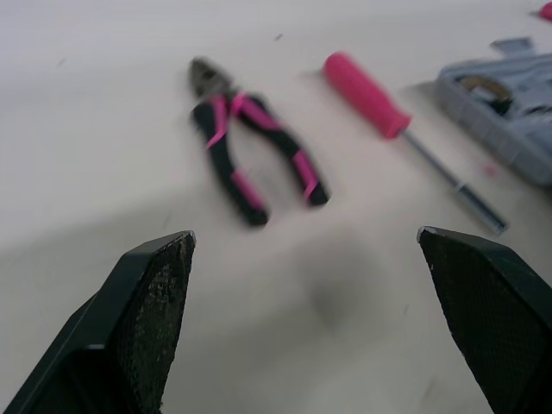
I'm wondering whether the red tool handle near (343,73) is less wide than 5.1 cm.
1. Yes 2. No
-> 1. Yes
